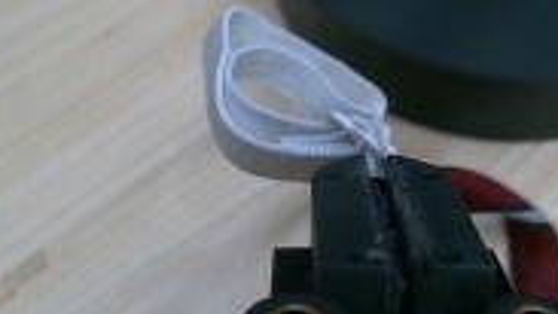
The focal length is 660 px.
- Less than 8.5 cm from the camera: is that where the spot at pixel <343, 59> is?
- No
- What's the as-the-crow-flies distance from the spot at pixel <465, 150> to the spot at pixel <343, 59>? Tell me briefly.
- distance from the spot at pixel <465, 150> to the spot at pixel <343, 59> is roughly 4.4 cm
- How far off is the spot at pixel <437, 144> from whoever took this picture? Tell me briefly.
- From the lens, the spot at pixel <437, 144> is about 19.0 cm away.
